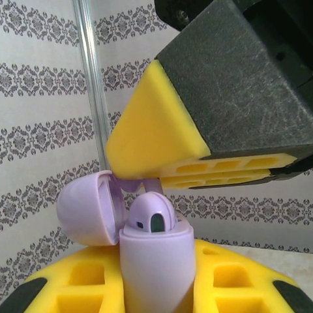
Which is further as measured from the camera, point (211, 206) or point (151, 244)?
point (211, 206)

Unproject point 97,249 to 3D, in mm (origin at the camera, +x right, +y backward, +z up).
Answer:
(-18, -77, -28)

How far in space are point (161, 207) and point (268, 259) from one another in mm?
625

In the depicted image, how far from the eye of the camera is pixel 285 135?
0.068 m

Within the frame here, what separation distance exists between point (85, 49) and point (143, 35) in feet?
0.598

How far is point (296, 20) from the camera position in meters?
0.082

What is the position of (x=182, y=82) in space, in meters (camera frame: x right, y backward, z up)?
(0.008, -0.075, 0.022)

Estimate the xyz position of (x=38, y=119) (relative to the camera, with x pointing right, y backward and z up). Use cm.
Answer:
(-28.4, -61.4, 9.0)

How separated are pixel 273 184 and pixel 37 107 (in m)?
0.615

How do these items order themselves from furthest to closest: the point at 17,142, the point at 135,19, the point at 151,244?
the point at 135,19 → the point at 17,142 → the point at 151,244

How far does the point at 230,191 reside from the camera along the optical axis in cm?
70.4

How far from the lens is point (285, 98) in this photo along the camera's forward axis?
0.070 meters

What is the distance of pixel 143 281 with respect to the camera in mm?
61

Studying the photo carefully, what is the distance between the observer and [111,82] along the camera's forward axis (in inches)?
30.37

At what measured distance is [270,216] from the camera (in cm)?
67.5

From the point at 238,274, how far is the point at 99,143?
77.3cm

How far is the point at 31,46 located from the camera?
602mm

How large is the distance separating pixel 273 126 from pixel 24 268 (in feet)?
2.120

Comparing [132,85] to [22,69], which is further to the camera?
[132,85]

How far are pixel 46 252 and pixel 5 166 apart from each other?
234 millimetres

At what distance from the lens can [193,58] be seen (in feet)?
0.251

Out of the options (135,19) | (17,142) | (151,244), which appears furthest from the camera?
(135,19)

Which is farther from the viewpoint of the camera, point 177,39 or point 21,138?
point 21,138
